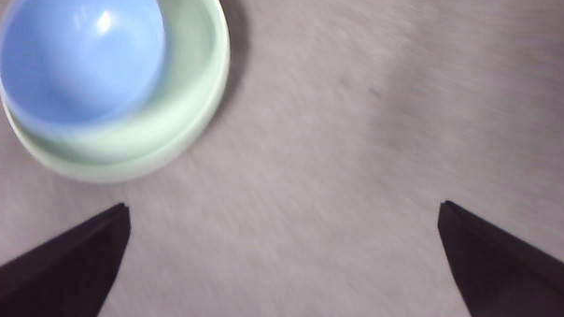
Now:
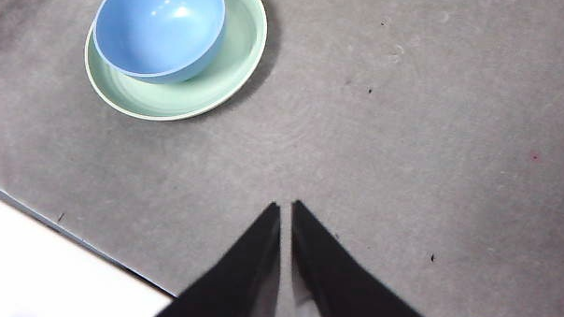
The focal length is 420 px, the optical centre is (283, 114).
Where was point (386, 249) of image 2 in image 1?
[415, 301]
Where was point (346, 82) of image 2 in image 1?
[342, 84]
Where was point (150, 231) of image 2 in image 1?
[131, 306]
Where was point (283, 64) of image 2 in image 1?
[257, 67]
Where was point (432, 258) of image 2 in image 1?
hidden
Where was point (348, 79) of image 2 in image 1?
[344, 78]
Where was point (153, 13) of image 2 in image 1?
[76, 27]
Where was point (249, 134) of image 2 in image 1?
[228, 169]
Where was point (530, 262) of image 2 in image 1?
out of view
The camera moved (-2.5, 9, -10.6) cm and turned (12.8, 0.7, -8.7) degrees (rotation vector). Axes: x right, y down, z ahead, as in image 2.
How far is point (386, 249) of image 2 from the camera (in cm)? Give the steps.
Same point in image 1: (415, 301)
Lens distortion: small
With the camera's turn undone = (415, 301) rotated by (-12.8, -0.7, 8.7) degrees = (386, 448)
Parallax in y = 448 − 249 = 199 px
Pixels from centre = 448 − 114 = 334 px
Depth = (focal length × move down − pixels from centre × move ahead) / parallax = (420 × 9 − 334 × (-10.6)) / 199 = (3780 − (-3540.4)) / 199 = 7320.4 / 199 = 36.8 cm
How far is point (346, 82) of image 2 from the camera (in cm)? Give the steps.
Same point in image 1: (342, 84)
Lens distortion: small
With the camera's turn undone = (342, 84) rotated by (-12.8, -0.7, 8.7) degrees = (334, 187)
Parallax in y = 187 − 82 = 105 px
Pixels from centre = 187 − 114 = 73 px
Depth = (focal length × move down − pixels from centre × move ahead) / parallax = (420 × 9 − 73 × (-10.6)) / 105 = (3780 − (-773.8)) / 105 = 4553.8 / 105 = 43.4 cm
